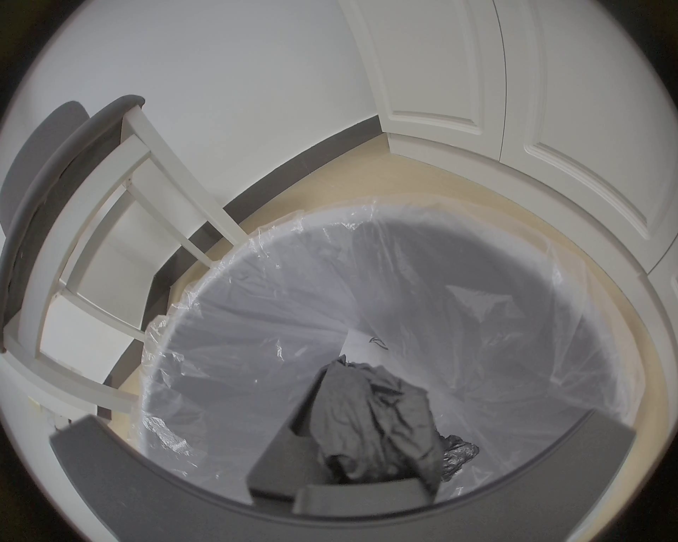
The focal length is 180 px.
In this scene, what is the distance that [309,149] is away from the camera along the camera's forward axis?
2.079ft

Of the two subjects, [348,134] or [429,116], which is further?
[348,134]

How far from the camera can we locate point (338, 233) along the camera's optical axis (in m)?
0.086

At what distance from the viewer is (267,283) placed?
0.108m

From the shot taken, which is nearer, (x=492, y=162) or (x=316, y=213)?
(x=316, y=213)

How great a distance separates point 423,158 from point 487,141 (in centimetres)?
23.8

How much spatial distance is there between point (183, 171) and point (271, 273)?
24.8cm

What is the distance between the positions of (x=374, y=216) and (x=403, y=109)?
0.557 meters

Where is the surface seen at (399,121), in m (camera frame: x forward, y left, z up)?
(0.434, -0.178, 0.447)

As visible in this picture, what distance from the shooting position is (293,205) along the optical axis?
59.5 centimetres

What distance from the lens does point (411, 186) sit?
0.450 m

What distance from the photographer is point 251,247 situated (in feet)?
0.314

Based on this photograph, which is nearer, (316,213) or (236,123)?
(316,213)

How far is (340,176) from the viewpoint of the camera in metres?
0.600

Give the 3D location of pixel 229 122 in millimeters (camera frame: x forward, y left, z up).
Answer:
(435, 361, 489)

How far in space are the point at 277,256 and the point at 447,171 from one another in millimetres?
565

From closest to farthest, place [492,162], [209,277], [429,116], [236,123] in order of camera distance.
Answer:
[209,277]
[492,162]
[429,116]
[236,123]

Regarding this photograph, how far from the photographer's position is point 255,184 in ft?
2.025

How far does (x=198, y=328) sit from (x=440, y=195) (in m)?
0.509

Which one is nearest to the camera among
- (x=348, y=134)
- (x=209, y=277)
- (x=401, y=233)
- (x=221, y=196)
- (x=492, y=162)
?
(x=401, y=233)

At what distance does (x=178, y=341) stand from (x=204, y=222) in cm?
70.2

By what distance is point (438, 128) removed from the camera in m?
0.348

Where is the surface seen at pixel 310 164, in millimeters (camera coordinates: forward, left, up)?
(677, 116, 441)
